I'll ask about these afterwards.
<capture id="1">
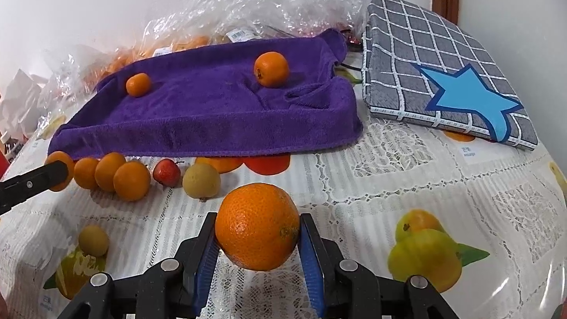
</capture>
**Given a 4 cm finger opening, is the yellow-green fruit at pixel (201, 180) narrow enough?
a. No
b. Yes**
b

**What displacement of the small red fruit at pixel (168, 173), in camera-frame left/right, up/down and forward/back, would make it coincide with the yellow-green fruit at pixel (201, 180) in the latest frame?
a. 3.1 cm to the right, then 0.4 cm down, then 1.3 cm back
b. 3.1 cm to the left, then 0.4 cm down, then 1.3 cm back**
a

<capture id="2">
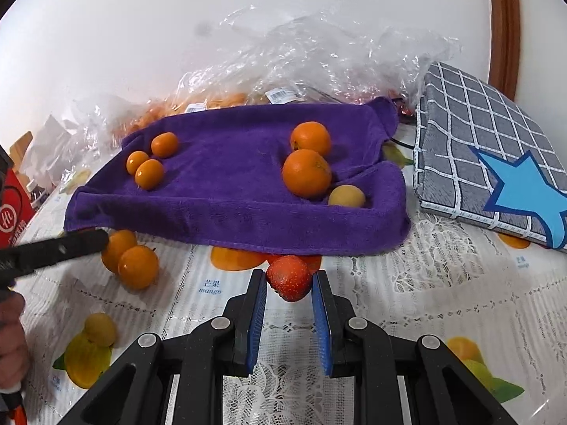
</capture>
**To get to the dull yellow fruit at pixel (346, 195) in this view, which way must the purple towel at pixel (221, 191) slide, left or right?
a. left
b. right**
b

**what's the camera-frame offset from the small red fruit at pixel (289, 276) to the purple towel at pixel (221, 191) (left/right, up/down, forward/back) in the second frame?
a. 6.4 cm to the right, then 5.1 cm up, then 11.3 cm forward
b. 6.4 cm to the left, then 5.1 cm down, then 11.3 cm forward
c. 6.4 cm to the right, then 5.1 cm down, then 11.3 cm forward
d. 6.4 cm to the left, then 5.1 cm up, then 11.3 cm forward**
d

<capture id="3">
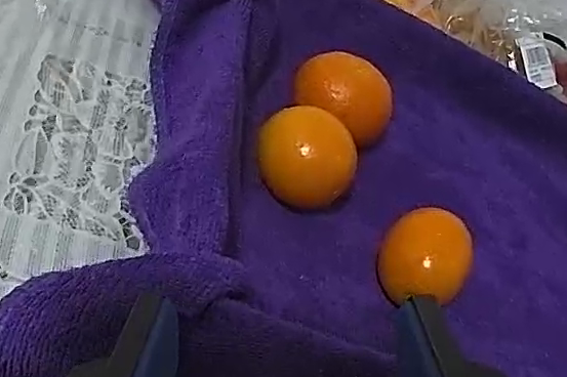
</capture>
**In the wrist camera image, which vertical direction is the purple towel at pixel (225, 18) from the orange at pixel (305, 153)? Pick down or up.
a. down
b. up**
b

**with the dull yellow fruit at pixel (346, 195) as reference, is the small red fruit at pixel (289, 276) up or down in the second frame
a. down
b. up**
a

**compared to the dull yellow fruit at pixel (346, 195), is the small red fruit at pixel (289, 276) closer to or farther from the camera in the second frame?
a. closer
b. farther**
a

